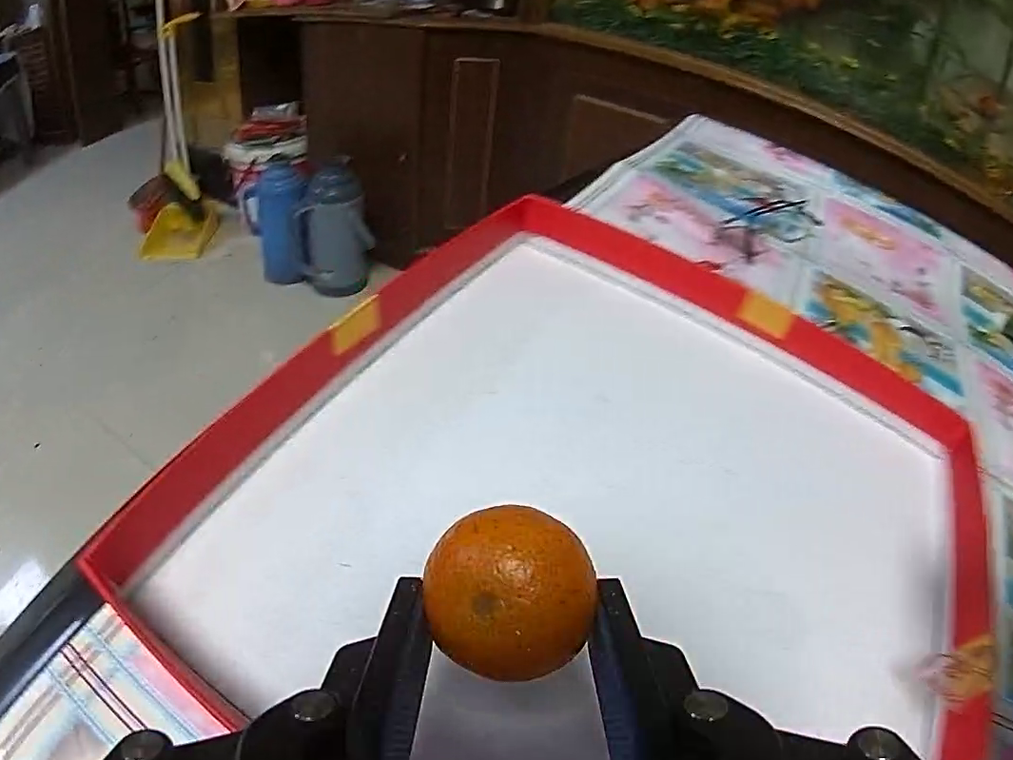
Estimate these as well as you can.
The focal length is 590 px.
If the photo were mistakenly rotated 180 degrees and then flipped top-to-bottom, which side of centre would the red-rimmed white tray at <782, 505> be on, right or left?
left
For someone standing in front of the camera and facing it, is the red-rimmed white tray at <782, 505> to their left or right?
left
